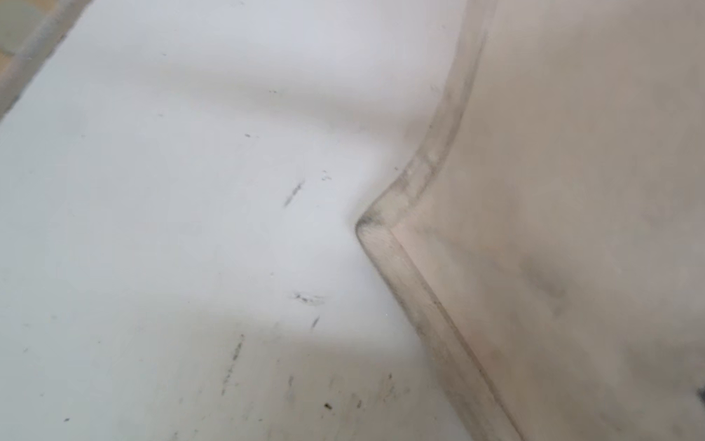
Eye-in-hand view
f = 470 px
what depth is pixel (22, 261) at Answer: 205 millimetres
How much distance separates the camera from pixel (668, 90)? Answer: 72 millimetres
camera to pixel (111, 417) distance pls Answer: 171 millimetres
